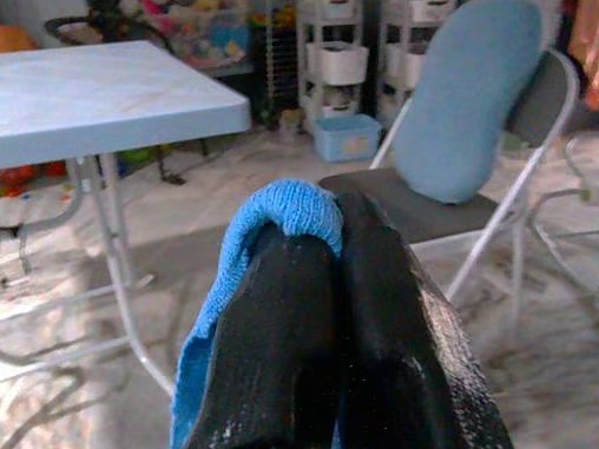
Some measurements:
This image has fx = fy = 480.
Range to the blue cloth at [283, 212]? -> about 7.8 centimeters
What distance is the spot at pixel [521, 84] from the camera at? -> about 96.9 centimeters
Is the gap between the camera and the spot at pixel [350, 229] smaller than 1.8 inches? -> no
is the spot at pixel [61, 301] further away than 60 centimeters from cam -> yes
